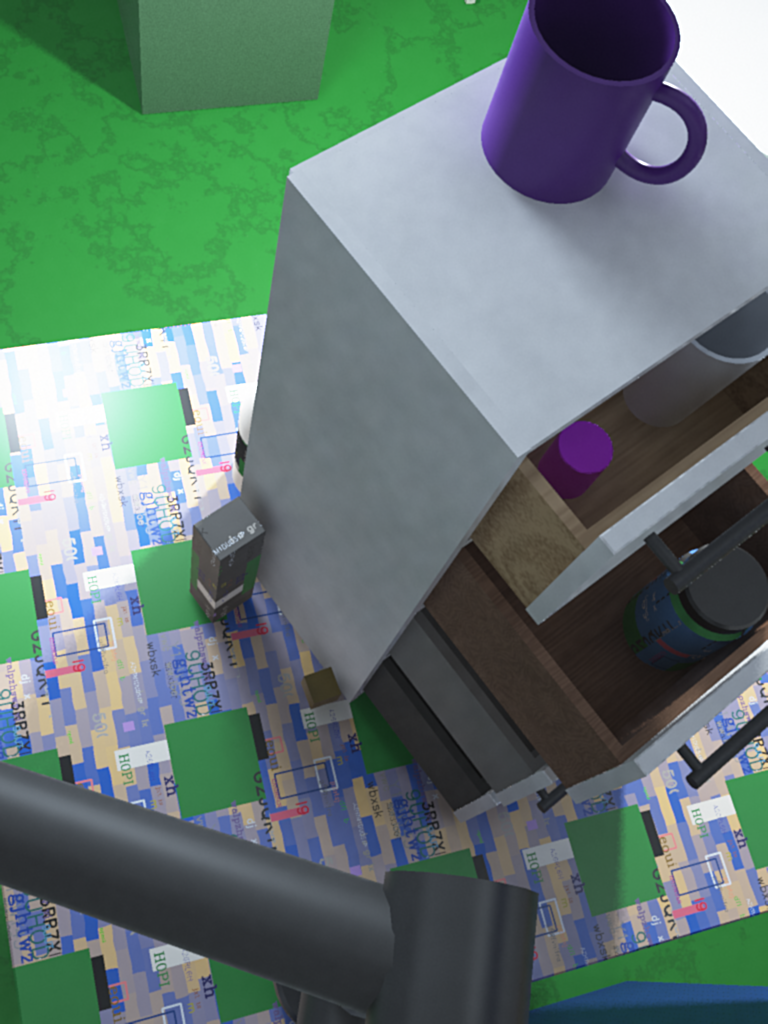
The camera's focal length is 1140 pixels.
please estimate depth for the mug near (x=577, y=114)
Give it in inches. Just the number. 22.0
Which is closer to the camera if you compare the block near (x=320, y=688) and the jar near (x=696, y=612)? jar
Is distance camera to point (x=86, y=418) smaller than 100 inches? yes
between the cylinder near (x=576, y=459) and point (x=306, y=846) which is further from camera point (x=306, y=846)
